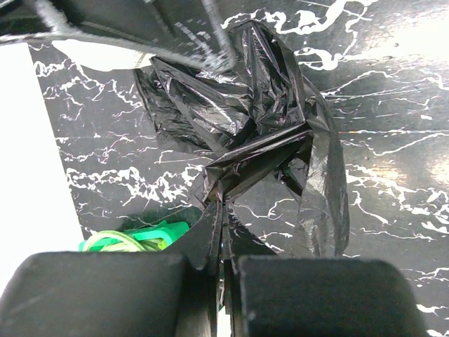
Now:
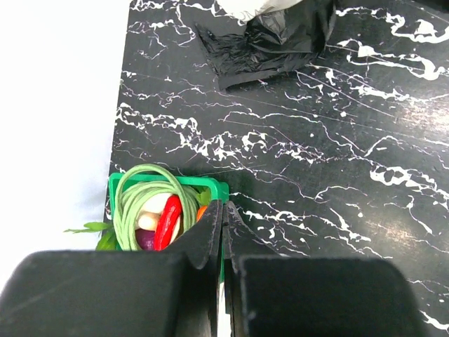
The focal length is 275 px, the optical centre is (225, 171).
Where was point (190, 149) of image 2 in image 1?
[141, 197]
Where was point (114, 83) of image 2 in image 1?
[53, 151]
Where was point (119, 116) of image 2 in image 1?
[70, 182]
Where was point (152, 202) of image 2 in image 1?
hidden
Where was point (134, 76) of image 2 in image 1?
[67, 140]
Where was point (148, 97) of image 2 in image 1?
[87, 158]
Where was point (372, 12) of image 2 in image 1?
[252, 15]
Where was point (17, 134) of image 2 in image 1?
out of view
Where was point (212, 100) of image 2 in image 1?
[142, 146]
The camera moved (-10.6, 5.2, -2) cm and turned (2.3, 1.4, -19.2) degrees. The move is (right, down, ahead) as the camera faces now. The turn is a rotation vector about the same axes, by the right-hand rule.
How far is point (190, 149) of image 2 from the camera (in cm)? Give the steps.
In image 1: (141, 197)
Lens distortion: small
Corrected for the turn = (141, 197) rotated by (-2.3, -1.4, 19.2) degrees = (128, 178)
Shift in x = 128 - 190 = -62 px
Pixels from centre = 128 - 225 = -97 px
Depth = (focal length × move right - pixels from centre × move ahead) / shift = (275 × (-10.6) - (-97) × (-2)) / (-62) = (-2915 - 194) / (-62) = -3109 / (-62) = 50.1 cm
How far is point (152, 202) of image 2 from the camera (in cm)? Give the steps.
In image 1: hidden, so can't triangulate
Depth by eye ≈ 47.2 cm
